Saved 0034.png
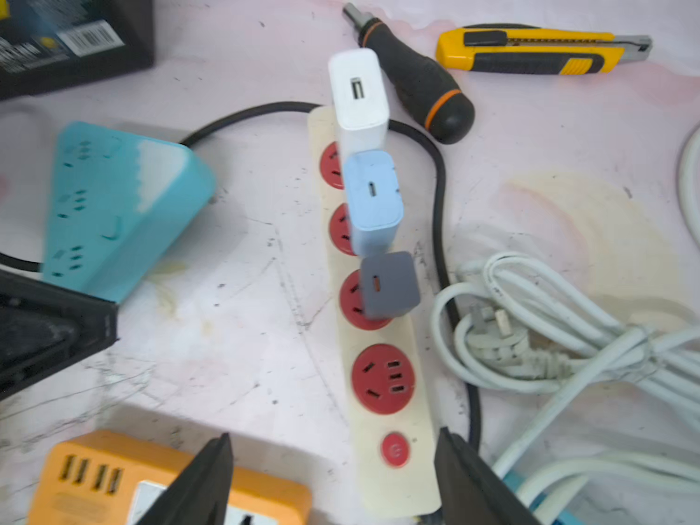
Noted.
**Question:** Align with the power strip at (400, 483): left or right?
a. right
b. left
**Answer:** a. right

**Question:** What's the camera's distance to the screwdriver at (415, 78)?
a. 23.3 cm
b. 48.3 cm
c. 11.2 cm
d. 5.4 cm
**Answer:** a. 23.3 cm

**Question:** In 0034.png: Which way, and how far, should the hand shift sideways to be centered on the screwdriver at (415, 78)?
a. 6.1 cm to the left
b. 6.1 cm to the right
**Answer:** b. 6.1 cm to the right

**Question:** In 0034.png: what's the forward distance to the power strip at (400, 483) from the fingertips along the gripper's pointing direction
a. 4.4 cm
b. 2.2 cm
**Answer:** a. 4.4 cm

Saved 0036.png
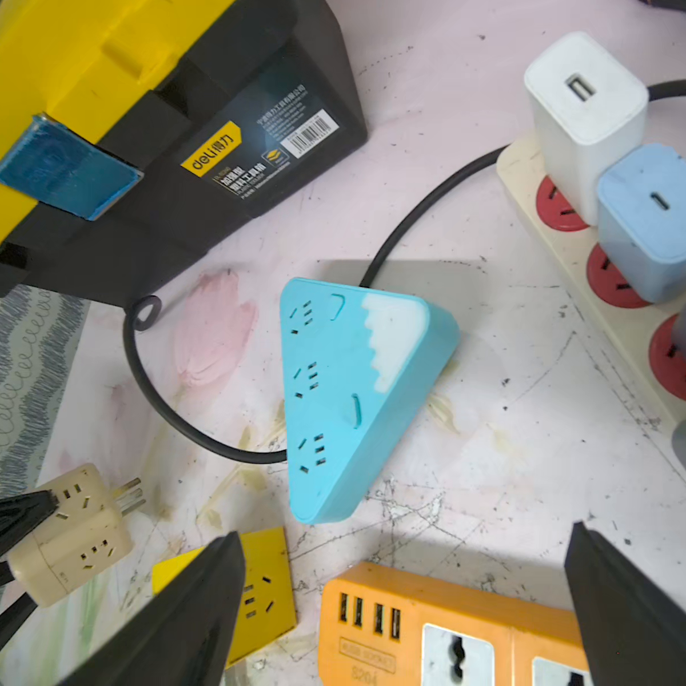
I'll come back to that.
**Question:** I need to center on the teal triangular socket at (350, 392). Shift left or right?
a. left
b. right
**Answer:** a. left

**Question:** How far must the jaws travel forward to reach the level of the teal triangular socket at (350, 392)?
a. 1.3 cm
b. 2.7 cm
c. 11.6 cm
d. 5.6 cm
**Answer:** c. 11.6 cm

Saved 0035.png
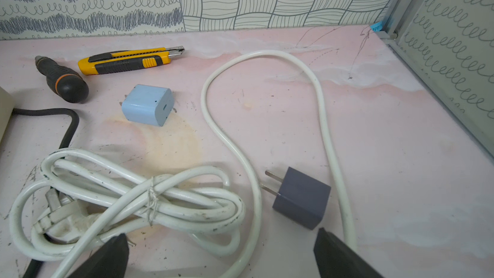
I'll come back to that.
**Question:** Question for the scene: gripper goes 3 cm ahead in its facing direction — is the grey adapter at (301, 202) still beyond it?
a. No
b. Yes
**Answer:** b. Yes

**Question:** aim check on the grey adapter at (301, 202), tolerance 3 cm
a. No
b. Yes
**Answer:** a. No

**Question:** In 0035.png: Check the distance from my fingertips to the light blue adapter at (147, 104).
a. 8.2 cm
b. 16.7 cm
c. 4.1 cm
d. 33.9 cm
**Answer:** b. 16.7 cm

